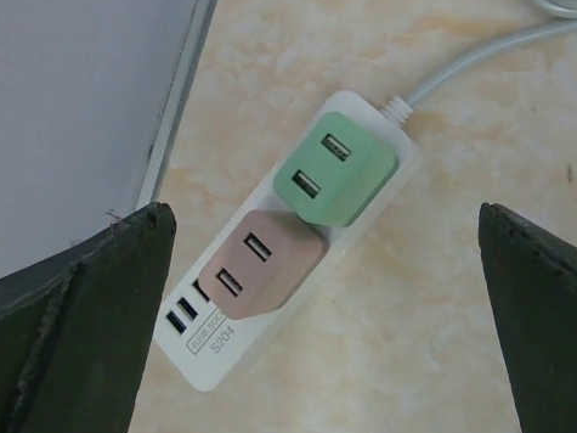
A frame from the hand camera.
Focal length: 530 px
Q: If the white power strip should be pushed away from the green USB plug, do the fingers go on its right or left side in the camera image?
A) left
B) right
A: B)
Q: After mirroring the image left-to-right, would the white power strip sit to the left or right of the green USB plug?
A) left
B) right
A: B)
